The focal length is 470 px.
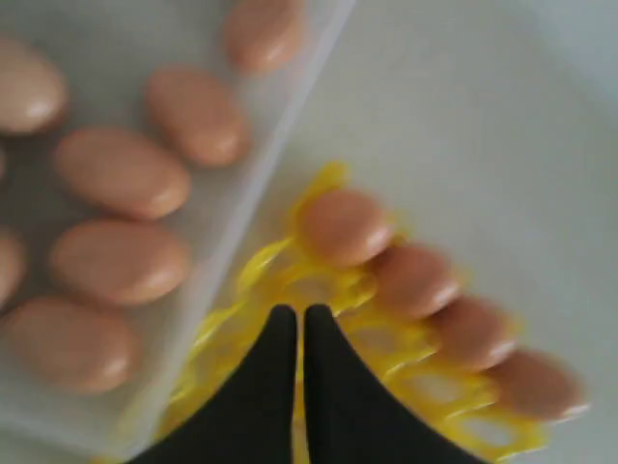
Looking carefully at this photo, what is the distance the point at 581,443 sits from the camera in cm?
34.8

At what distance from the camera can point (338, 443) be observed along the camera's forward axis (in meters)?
0.063

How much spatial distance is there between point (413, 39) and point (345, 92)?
0.242ft

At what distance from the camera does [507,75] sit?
37.2 centimetres

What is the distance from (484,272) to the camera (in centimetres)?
33.9

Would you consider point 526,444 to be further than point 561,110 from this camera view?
No

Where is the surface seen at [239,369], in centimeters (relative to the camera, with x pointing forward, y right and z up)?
(8.6, -1.2, -2.8)

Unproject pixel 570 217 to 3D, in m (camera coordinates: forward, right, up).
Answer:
(0.373, 0.204, -0.004)

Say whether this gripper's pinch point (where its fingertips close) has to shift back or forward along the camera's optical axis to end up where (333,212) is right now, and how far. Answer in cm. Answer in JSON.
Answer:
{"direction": "forward", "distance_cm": 13.0}

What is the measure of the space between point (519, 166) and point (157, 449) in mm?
355

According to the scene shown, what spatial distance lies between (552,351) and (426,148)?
17.6 centimetres

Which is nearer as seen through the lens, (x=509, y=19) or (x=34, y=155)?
(x=34, y=155)

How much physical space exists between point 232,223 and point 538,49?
293mm

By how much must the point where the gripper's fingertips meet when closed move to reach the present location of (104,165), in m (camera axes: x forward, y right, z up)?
(0.093, -0.090, 0.053)

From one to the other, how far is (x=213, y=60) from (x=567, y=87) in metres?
0.293

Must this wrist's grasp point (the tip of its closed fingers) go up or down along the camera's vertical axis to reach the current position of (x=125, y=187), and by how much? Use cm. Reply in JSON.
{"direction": "up", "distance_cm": 4.3}

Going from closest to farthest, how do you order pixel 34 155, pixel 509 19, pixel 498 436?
pixel 34 155 < pixel 498 436 < pixel 509 19

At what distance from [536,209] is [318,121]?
0.608ft

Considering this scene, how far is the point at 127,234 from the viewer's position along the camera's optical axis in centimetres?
21.8

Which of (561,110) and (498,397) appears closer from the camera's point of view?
(498,397)

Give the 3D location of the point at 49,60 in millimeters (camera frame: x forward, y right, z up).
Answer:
(242, -130, 76)

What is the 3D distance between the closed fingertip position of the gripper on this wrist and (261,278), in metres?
0.151

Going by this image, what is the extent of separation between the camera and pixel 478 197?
343mm

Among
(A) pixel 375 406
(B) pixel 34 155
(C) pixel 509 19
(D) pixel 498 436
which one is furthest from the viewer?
(C) pixel 509 19

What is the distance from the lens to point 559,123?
1.263 ft

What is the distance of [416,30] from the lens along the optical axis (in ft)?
1.126

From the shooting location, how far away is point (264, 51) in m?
0.249
